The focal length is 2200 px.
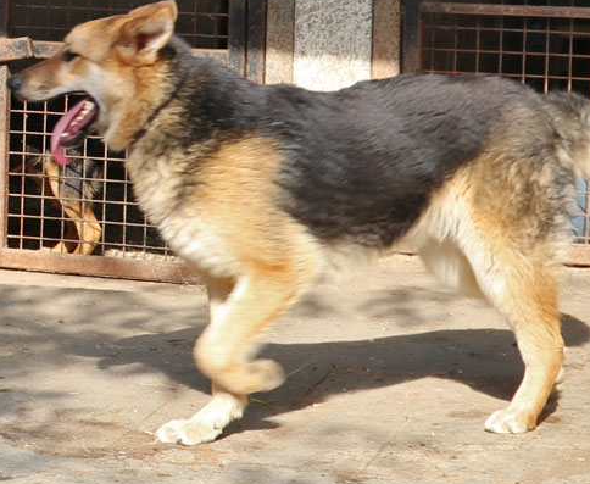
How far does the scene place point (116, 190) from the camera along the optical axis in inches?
773

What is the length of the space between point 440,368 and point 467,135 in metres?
1.93

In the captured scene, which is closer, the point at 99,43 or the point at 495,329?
the point at 99,43

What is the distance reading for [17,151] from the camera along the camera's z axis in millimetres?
15313

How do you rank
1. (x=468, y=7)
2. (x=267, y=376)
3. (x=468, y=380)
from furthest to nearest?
(x=468, y=7)
(x=468, y=380)
(x=267, y=376)

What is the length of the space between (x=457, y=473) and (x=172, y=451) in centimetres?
110

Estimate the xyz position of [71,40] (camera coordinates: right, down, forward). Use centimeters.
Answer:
(-87, -79, 861)

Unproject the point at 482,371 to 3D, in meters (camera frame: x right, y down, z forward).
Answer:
(0.89, 0.61, 10.45)

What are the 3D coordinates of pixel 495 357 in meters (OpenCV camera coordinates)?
(0.99, 0.57, 10.87)

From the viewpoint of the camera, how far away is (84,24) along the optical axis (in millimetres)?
8701

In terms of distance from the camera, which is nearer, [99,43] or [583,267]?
[99,43]

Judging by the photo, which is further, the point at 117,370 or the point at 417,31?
the point at 417,31

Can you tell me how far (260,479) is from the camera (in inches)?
299

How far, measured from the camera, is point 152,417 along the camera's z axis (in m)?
9.00

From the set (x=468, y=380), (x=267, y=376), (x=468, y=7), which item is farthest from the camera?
(x=468, y=7)

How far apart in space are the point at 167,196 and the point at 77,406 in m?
1.27

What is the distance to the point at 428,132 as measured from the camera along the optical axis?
8856 mm

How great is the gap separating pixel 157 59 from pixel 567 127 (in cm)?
192

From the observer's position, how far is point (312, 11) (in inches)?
542

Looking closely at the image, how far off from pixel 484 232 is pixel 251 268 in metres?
1.10

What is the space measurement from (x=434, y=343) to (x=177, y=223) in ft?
10.6

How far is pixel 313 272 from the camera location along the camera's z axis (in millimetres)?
8491

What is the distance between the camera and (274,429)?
8.81m
